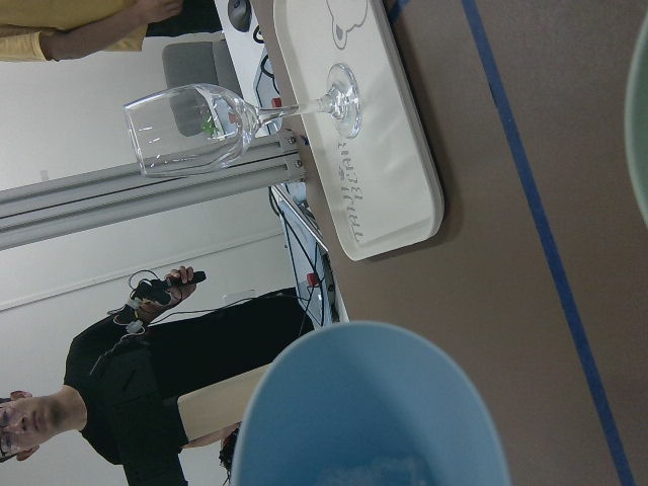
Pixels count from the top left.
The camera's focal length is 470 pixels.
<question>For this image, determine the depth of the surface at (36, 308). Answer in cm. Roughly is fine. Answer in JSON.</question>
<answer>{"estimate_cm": 215}</answer>
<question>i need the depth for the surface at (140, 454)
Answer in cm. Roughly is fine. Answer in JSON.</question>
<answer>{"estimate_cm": 107}</answer>
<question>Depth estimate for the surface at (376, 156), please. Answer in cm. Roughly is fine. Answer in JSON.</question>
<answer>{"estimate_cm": 42}</answer>
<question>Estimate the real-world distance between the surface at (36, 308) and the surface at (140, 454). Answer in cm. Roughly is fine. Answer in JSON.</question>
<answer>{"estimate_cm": 141}</answer>
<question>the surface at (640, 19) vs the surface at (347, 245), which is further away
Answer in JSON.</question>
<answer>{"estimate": "surface at (347, 245)"}</answer>
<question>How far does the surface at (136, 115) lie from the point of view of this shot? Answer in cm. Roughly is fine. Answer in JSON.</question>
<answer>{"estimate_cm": 37}</answer>
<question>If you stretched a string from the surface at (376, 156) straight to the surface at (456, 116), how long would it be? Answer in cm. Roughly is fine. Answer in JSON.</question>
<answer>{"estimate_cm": 12}</answer>
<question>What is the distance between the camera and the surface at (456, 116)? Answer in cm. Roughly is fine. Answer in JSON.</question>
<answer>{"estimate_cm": 30}</answer>
